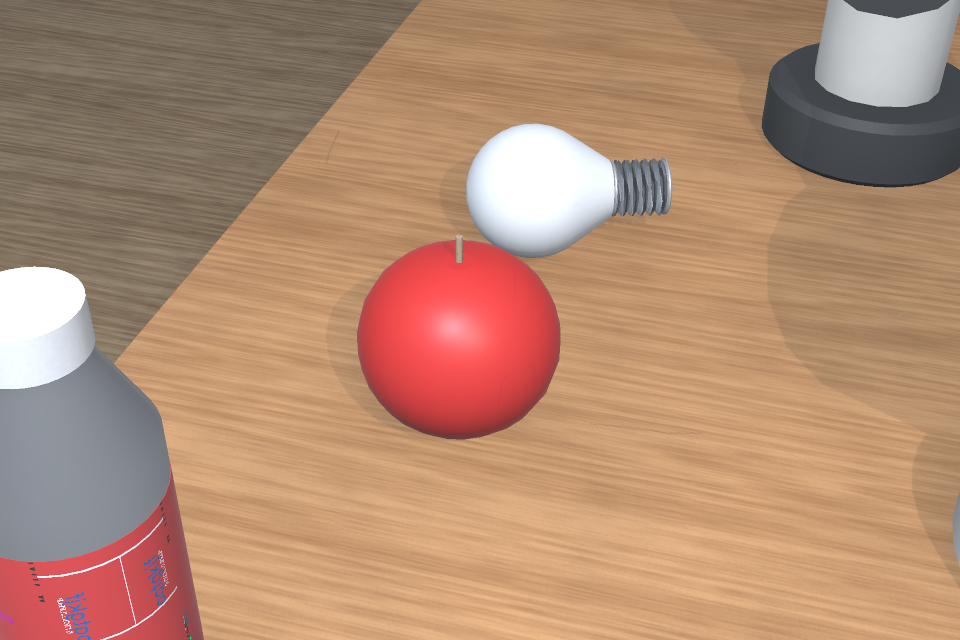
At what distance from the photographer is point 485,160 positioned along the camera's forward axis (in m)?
0.521

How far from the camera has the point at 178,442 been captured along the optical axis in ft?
1.468

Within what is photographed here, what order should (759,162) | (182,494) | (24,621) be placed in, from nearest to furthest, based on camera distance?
(24,621) → (182,494) → (759,162)

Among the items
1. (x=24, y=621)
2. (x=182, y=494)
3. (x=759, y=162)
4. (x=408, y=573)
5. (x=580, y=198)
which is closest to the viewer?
(x=24, y=621)

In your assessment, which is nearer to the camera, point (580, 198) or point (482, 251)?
point (482, 251)

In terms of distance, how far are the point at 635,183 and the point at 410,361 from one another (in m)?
0.170

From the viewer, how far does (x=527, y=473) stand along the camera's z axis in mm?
436

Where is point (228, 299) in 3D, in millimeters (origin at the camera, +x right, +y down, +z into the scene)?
(-108, -9, 521)

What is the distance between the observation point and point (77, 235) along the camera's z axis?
1.999 meters

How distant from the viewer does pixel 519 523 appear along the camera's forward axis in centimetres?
41.6

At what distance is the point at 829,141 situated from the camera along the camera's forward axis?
23.47 inches

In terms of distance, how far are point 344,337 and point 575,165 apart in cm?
12.2

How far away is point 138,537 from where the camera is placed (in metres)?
0.300

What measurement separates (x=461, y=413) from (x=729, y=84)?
0.360 meters

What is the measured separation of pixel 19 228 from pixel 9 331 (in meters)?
1.874

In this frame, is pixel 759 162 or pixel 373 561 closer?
pixel 373 561

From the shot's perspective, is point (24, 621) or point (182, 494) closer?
point (24, 621)

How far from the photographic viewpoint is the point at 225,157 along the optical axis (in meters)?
2.217

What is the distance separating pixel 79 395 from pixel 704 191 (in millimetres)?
386

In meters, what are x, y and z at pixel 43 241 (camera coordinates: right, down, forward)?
(-0.715, -0.129, 1.983)

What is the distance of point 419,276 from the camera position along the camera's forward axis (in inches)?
16.49

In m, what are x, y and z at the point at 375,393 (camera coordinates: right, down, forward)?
(-0.037, 0.026, 0.432)
